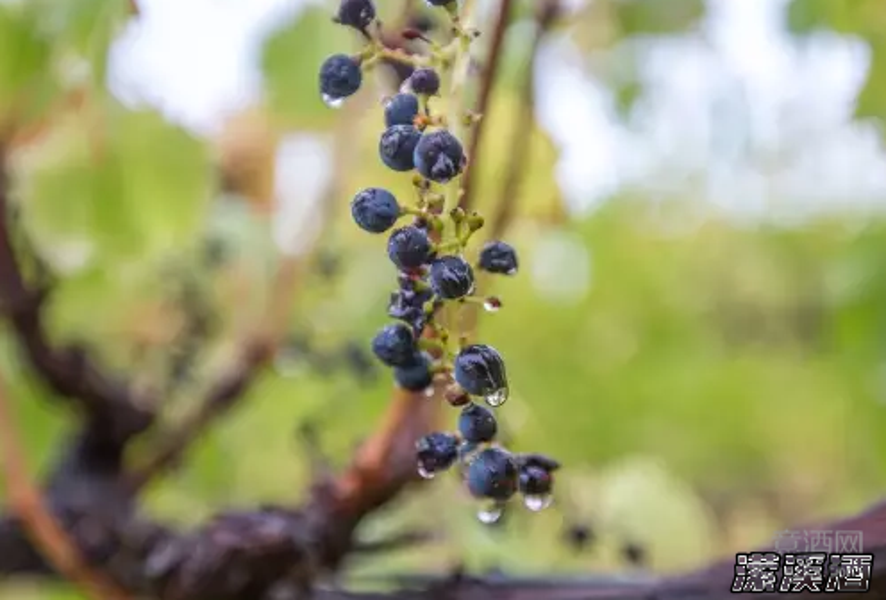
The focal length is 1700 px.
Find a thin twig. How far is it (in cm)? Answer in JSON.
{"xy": [272, 313], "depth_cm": 77.5}
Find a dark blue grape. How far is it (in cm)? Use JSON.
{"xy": [438, 156], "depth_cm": 44.4}
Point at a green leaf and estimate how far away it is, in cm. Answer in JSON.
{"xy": [117, 188], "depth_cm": 75.4}
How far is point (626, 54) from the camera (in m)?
0.856
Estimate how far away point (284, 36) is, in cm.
77.1
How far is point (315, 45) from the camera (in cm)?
76.4
